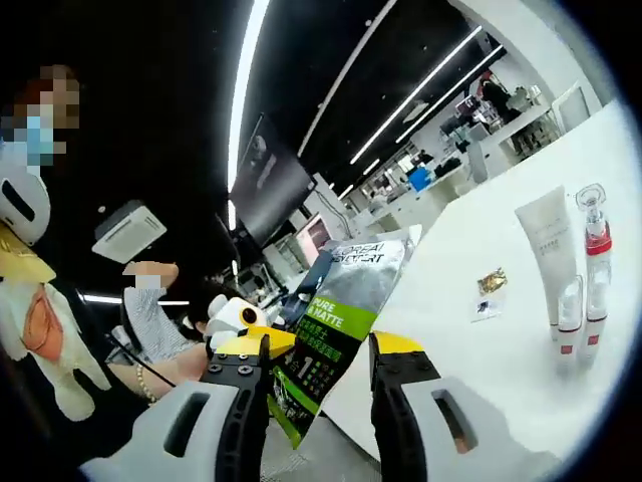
Can you tell if the small gold packet @ (491,281) is closer to the camera than the spot at pixel (437,106)? Format: JSON
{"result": true}
depth from camera for the white table @ (471,352)
(Unit: cm) Format: JSON
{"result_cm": 22.8}
More than 12 cm between the camera and the white card @ (480,306)? Format: JSON
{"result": true}
Which of the spot at pixel (309,176) and the spot at pixel (364,255) is the camera farther from? Format: JSON
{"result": "spot at pixel (309,176)"}
What's farther from the viewpoint: the spot at pixel (417,137) or the spot at pixel (469,209)? Format: JSON
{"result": "spot at pixel (417,137)"}
How far from the camera would you say the spot at pixel (216,163) is (cm)? Format: JSON
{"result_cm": 262.3}
